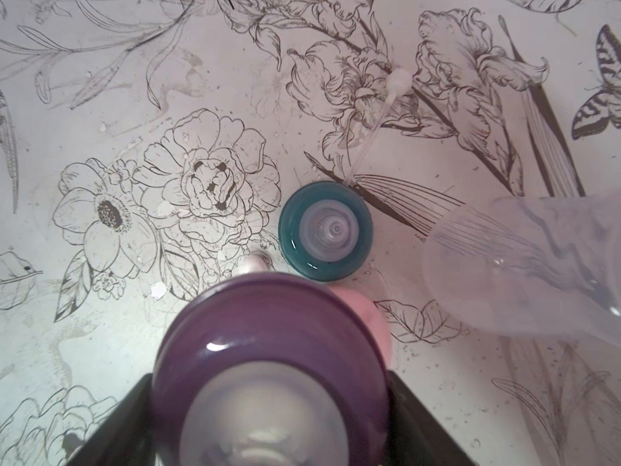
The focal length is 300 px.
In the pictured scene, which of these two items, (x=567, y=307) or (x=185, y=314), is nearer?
(x=185, y=314)

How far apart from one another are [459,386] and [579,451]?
9.1 cm

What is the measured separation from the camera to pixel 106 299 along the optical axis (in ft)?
0.677

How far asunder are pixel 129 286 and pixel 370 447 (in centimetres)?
19.9

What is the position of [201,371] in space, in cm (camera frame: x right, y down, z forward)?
(-2.7, 3.1, 7.1)

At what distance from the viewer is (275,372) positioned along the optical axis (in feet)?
0.230

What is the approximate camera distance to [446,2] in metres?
0.263

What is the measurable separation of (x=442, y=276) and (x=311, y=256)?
4.13 inches

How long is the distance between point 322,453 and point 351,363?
1.9cm

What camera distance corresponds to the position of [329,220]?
8.04 inches

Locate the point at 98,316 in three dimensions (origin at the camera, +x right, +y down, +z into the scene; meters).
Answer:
(-0.158, 0.058, 0.204)

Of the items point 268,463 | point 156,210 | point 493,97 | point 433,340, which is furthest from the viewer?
point 493,97

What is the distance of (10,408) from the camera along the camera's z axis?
0.191m

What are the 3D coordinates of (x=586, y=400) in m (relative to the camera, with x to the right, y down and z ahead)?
(0.193, 0.111, 0.251)

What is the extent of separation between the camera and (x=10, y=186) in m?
0.201

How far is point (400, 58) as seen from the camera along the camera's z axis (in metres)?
0.253

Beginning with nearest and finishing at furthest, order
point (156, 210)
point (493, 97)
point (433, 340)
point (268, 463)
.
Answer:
1. point (268, 463)
2. point (156, 210)
3. point (433, 340)
4. point (493, 97)

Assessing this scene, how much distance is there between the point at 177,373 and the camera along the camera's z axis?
73mm

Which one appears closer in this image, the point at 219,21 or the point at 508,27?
the point at 219,21

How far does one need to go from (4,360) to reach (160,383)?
22.4cm

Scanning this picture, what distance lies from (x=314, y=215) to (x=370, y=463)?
0.140 m

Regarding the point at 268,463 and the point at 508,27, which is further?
the point at 508,27

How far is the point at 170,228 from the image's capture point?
21.7cm
